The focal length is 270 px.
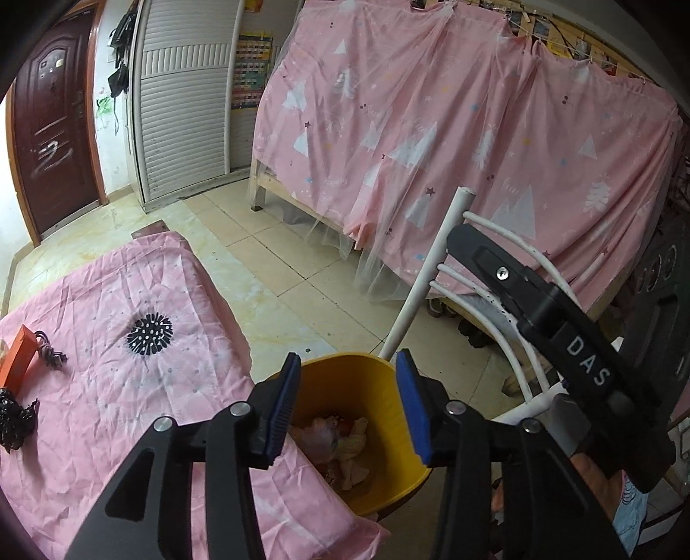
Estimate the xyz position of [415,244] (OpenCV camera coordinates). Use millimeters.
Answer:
(280, -204, 1053)

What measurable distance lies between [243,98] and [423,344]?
210.0 centimetres

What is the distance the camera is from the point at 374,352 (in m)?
1.095

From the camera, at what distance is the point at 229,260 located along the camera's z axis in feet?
4.259

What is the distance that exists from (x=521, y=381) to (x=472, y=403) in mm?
813

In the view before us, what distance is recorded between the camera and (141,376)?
0.162 m

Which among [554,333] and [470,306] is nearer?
[554,333]

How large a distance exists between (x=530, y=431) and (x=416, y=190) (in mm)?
1025

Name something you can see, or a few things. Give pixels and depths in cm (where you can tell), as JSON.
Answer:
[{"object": "orange box", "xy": [17, 359]}, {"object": "yellow bin", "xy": [345, 365], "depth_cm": 36.2}, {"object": "black crumpled wad", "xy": [14, 419]}]

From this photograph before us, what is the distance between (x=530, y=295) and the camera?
0.232ft

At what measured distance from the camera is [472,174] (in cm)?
85.1

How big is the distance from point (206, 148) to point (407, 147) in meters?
1.508

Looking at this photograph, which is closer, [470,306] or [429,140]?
[470,306]

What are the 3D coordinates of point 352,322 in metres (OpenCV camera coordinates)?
(0.023, 0.131, 1.179)

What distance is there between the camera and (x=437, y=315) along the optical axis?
4.210 feet

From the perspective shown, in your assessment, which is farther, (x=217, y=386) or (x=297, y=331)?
(x=297, y=331)

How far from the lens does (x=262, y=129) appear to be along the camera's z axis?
1.260m

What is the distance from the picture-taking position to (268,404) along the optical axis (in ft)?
0.269
